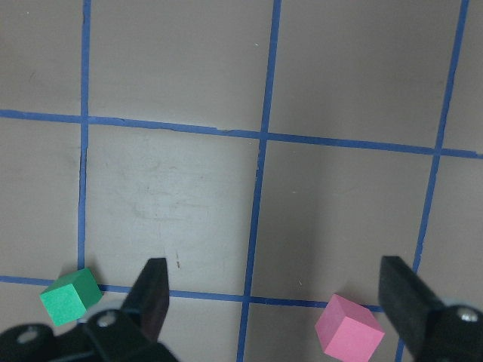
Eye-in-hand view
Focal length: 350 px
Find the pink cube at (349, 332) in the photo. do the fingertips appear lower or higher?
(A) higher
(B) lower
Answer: (A) higher
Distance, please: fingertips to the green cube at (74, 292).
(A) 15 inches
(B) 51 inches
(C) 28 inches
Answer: (A) 15 inches
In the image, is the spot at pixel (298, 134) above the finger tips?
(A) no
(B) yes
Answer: (B) yes
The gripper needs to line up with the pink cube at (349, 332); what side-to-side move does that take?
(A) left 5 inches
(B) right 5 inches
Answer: (B) right 5 inches
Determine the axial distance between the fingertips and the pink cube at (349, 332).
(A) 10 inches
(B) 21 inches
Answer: (A) 10 inches
